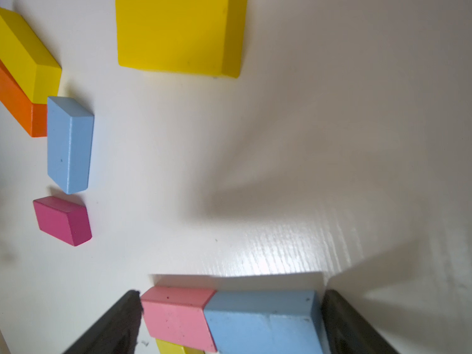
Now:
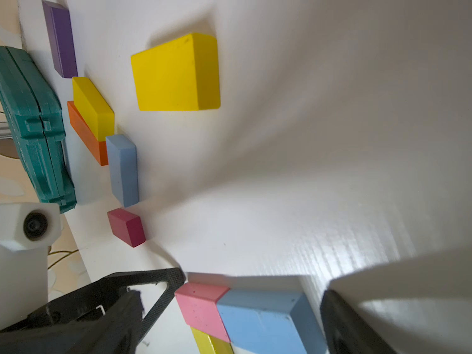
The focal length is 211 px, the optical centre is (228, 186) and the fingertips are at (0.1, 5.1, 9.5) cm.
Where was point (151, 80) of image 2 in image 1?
[148, 28]
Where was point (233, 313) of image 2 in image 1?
[229, 320]
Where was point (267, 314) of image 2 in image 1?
[278, 317]
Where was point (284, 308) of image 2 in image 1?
[300, 309]
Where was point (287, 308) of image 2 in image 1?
[305, 309]
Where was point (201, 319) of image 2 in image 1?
[176, 329]
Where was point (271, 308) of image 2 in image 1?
[282, 310]
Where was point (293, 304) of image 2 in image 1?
[309, 304]
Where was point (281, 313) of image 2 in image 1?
[297, 315]
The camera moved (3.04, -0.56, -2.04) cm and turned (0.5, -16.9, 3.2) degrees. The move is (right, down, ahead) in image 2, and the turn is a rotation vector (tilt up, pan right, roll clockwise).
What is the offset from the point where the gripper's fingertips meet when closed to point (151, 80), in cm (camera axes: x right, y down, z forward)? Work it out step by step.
In image 1: (148, 28)
Lens distortion: small
Without the rotation = (148, 28) rotated by (-0.5, 16.9, -3.2) degrees = (206, 44)
Shift in x = 206 − 151 = 55 px
Pixels from centre = 206 − 228 = -22 px
Depth = (focal length × move right − pixels from centre × move ahead) ÷ shift = (211 × 3.04 − (-22) × (-2.04)) ÷ 55 = (641.44 − 44.88) ÷ 55 = 596.56 ÷ 55 = 10.8 cm
Right of the camera ≈ -3.9 cm
Down from the camera ≈ -5.1 cm
Offset = (right, down, depth) − fingertips = (-3.9, -5.1, 10.8) − (0.1, 5.1, 9.5) = (-4.0, -10.2, 1.3) cm
Between the fingers? no
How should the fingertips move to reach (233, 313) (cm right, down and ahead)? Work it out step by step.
In image 1: (229, 320)
Lens distortion: small
Without the rotation = (229, 320) rotated by (-0.5, 16.9, -3.2) degrees = (302, 328)
Shift in x = 302 − 233 = 69 px
Pixels from centre = 302 − 228 = 74 px
Depth = (focal length × move right − pixels from centre × move ahead) ÷ shift = (211 × 3.04 − 74 × (-2.04)) ÷ 69 = (641.44 − (-150.96)) ÷ 69 = 792.4 ÷ 69 = 11.5 cm
Right of the camera ≈ 0.3 cm
Down from the camera ≈ 6.5 cm
Offset = (right, down, depth) − fingertips = (0.3, 6.5, 11.5) − (0.1, 5.1, 9.5) = (0.2, 1.4, 2.0) cm
Between the fingers? no
